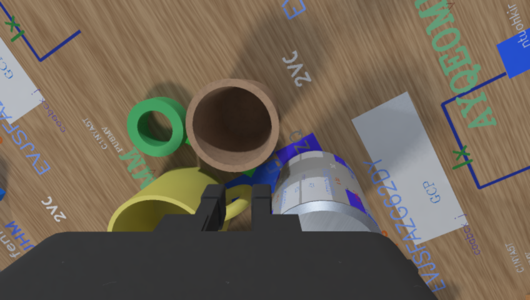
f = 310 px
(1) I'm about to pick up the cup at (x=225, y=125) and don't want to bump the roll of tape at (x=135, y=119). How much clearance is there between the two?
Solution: 1.0 inches
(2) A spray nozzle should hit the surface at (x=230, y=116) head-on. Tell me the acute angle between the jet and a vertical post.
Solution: 0 degrees
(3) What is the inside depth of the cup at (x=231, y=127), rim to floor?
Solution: 2.5 inches
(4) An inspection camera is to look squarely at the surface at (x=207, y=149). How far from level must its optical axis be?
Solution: 4 degrees
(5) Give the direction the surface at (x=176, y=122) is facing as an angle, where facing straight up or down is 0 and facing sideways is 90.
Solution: 0 degrees
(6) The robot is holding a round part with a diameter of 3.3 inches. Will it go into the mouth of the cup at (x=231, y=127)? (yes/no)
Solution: no
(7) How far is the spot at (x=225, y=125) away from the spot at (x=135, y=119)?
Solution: 3.1 inches
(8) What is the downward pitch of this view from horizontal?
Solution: 73 degrees
